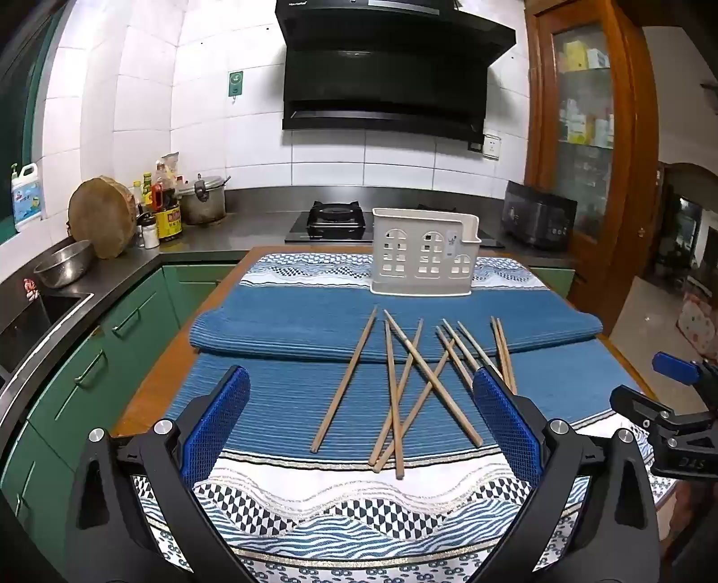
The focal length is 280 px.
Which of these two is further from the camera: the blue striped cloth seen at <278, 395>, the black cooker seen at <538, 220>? the black cooker
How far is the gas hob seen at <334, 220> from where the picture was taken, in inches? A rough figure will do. 39 inches
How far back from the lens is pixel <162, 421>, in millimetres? 62 millimetres
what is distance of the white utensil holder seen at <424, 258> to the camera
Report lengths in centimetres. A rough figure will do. 46 centimetres
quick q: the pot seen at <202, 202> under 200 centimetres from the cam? yes
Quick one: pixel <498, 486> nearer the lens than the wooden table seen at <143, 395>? yes
